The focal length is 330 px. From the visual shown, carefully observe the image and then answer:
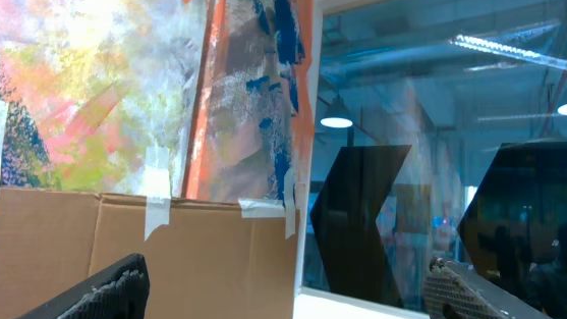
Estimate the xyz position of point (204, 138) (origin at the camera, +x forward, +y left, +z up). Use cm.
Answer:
(69.0, 16.5, 4.5)

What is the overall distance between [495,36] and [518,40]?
0.05 meters

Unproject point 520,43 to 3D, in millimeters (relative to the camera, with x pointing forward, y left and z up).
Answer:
(789, -576, 282)

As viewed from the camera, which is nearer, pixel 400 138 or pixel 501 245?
pixel 501 245

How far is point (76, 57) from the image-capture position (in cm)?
48.2

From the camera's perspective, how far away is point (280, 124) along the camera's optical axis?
3.001 feet

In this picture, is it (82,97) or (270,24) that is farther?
(270,24)

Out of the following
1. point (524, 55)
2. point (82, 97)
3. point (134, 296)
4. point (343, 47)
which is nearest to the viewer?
point (134, 296)

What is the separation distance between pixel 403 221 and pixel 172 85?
66.2 centimetres

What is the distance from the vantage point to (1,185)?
0.41m

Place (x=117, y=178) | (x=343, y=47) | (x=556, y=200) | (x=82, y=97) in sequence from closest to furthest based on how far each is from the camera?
(x=82, y=97) → (x=117, y=178) → (x=556, y=200) → (x=343, y=47)

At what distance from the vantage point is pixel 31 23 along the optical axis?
43.6 cm

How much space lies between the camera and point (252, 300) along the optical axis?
0.80 meters

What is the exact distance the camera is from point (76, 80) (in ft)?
1.58

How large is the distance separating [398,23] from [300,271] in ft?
2.60

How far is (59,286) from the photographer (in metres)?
0.45

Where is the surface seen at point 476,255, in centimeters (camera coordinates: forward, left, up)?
(77.4, -45.5, -22.5)

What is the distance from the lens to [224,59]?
0.74 meters

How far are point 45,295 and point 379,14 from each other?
3.429 ft

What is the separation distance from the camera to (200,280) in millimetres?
663

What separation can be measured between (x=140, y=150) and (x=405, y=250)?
685mm

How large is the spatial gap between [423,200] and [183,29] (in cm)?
70.1

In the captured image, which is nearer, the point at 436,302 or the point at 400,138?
the point at 436,302
